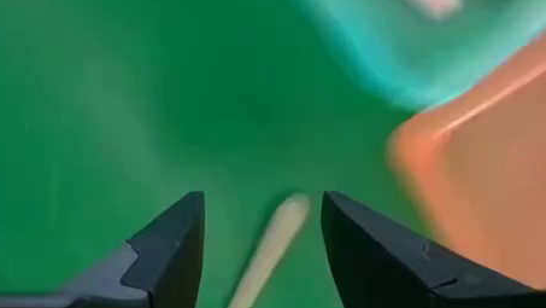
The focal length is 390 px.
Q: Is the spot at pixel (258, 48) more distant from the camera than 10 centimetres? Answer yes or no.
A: Yes.
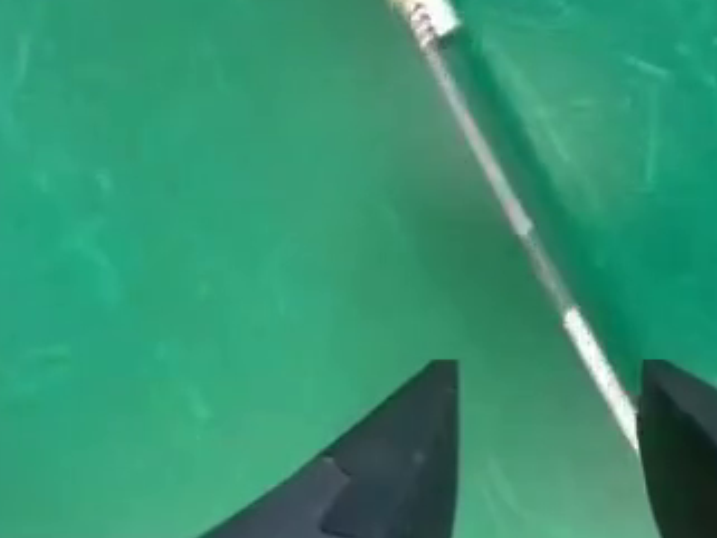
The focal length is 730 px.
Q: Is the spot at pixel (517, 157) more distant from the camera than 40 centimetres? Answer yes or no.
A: No.
